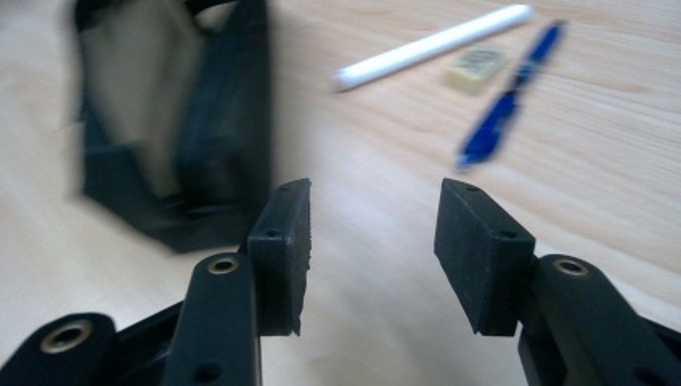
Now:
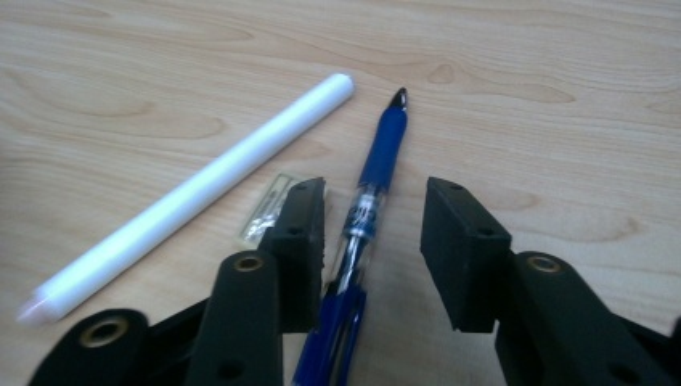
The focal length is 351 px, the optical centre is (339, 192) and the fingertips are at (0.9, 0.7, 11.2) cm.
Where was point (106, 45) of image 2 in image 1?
out of view
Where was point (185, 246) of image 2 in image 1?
[412, 76]
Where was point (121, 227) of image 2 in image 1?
[378, 54]
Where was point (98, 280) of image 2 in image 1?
[370, 75]
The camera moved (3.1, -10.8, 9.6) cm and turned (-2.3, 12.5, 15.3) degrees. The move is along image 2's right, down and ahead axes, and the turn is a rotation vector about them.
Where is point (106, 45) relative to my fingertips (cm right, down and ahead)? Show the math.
In image 1: out of view, so can't triangulate
Depth ~ 19.7 cm
Right of the camera ~ -13.3 cm
Down from the camera ~ -8.3 cm
Offset = (right, down, depth) - fingertips = (-13.3, -8.3, 19.7) - (0.9, 0.7, 11.2) = (-14.2, -9.0, 8.5) cm
Between the fingers? no
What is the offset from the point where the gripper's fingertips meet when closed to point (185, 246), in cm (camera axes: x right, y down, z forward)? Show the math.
In image 1: (412, 76)
Lens distortion: small
Corrected for the turn = (412, 76) rotated by (2.3, -12.5, -15.3) degrees = (301, 57)
Parallax in y = 57 - 246 = -189 px
Pixels from centre = 57 - 192 = -135 px
Depth = (focal length * move down - pixels from centre * move ahead) / parallax = (351 * (-10.8) - (-135) * 9.6) / (-189) = (-3790.8 - (-1296)) / (-189) = -2494.8 / (-189) = 13.2 cm
Right of the camera = (x - centre x) * depth / focal length = (185 - 339) * 13.2 / 351 = -5.8 cm
Down from the camera = (y - centre y) * depth / focal length = (246 - 192) * 13.2 / 351 = 2.0 cm
Offset = (right, down, depth) - fingertips = (-5.8, 2.0, 13.2) - (0.9, 0.7, 11.2) = (-6.7, 1.3, 2.0) cm
Between the fingers? no
